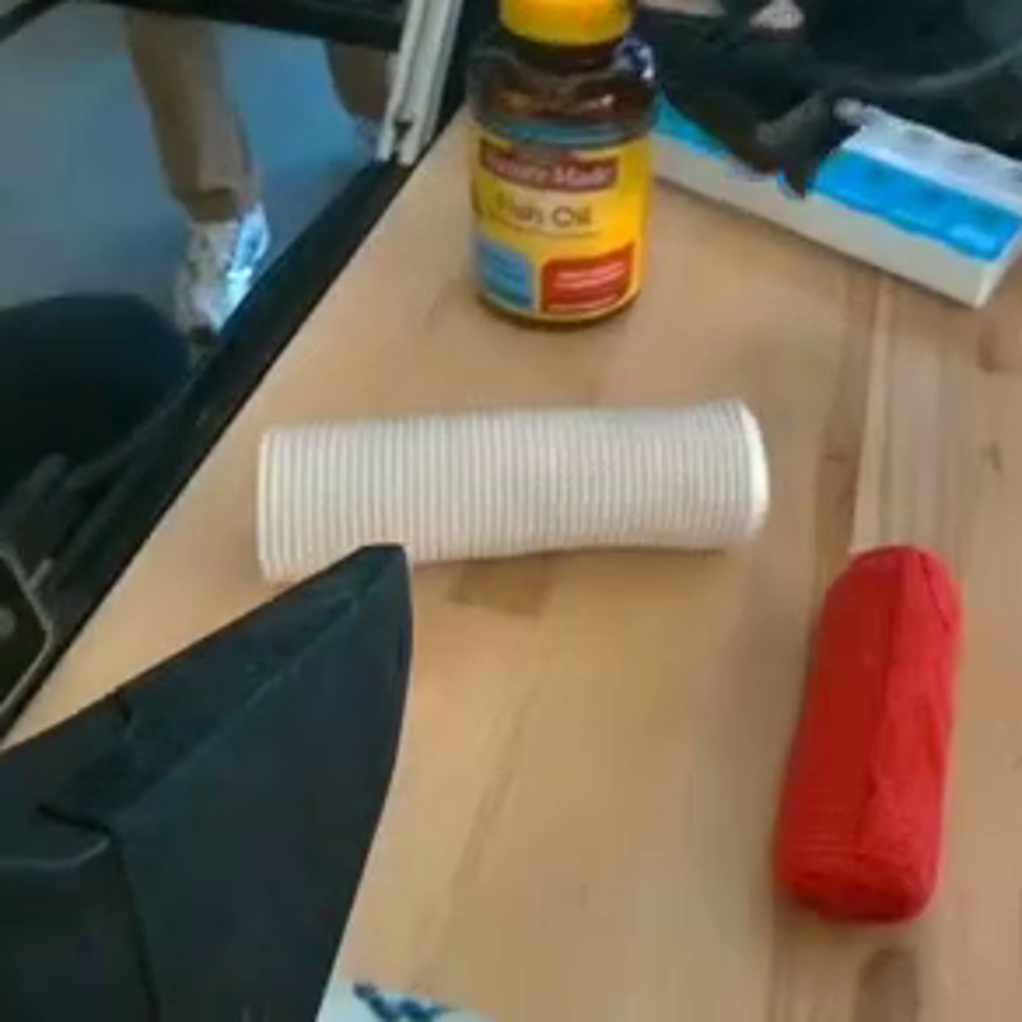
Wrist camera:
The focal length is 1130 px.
Sweeping a ruler's edge bottom-to-top across the picture, which object does it meet first, the cap at x=561, y=5 or the red roll at x=866, y=771?
=> the red roll
Wiping the photo from its right edge toward its left edge, which gets reached sooner, the cap at x=561, y=5 or the red roll at x=866, y=771?
=> the red roll
Horizontally in the camera view, the space between the red roll at x=866, y=771 and the cap at x=561, y=5 lies on which side of the red roll at x=866, y=771, left or right?
=> left
Viewing this photo on a small screen that starts at the top and scrolls down, which of the red roll at x=866, y=771 or the cap at x=561, y=5 comes into view first?
=> the cap
